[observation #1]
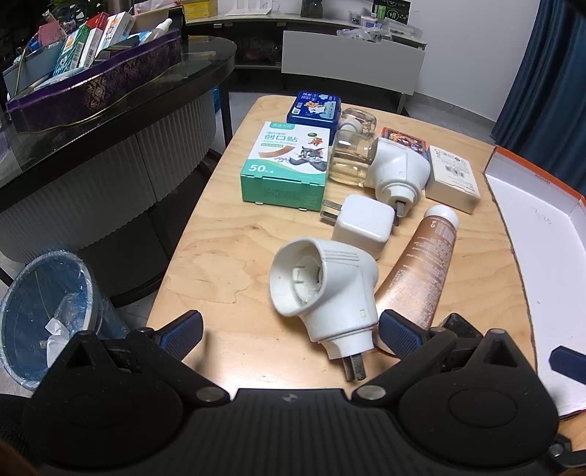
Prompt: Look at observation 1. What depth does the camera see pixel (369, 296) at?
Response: 0.147m.

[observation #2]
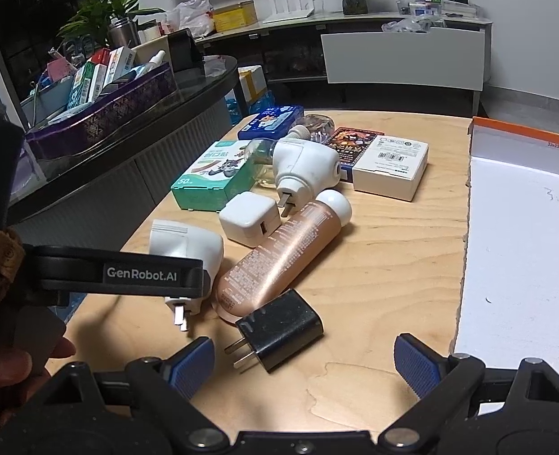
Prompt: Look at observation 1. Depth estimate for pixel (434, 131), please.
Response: 0.385m.

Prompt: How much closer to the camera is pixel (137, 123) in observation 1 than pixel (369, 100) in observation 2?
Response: 1.206m.

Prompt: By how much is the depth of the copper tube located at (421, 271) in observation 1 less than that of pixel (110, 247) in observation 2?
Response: 0.391m.

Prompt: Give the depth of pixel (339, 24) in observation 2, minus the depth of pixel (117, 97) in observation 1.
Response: 0.919m.

